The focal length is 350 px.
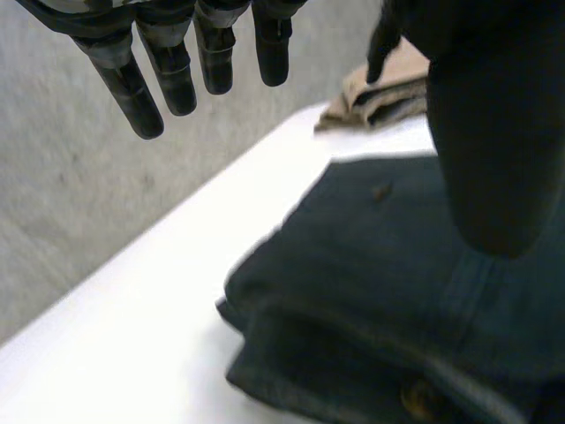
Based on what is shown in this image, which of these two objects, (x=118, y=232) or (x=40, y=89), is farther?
(x=118, y=232)

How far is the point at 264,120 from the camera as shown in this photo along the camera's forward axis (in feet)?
2.721

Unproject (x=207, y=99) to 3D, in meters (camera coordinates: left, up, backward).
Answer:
(0.158, 0.240, -0.717)

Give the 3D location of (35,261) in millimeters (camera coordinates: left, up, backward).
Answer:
(377, -70, -522)

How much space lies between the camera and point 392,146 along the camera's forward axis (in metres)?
0.456

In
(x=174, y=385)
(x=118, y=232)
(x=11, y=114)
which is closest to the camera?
(x=174, y=385)

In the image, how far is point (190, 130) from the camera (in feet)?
2.280

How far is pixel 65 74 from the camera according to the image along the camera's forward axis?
54.2 cm

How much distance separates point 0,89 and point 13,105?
2.4cm

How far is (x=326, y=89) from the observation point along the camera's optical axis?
3.235 ft

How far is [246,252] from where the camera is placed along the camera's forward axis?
1.295ft

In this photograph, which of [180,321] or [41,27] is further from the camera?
[41,27]

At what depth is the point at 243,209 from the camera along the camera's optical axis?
0.508 metres

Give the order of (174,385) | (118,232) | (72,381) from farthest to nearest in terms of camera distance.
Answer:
(118,232), (72,381), (174,385)

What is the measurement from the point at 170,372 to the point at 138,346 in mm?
70

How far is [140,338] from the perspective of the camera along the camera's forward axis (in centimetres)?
34.5

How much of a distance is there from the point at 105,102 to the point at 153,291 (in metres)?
0.357

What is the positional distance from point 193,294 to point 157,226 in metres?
0.297

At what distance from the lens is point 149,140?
0.638 m

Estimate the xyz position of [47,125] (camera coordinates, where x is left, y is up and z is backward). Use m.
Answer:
(0.363, 0.137, -0.528)

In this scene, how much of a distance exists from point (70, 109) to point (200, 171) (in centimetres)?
25.1

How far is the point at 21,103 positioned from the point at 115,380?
43.6 centimetres

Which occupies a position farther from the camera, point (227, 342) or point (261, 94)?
point (261, 94)
